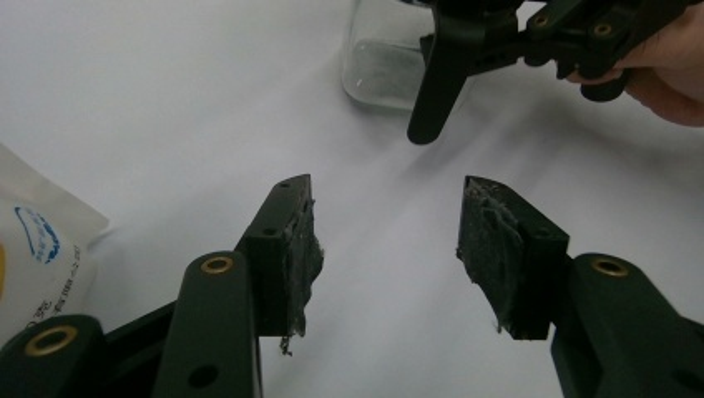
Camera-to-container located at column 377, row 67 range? Roughly 8.7 in
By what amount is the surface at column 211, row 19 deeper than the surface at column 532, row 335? Roughly 5.4 in
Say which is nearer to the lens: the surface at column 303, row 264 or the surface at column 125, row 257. The surface at column 303, row 264
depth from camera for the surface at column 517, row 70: Roughly 10.5 in
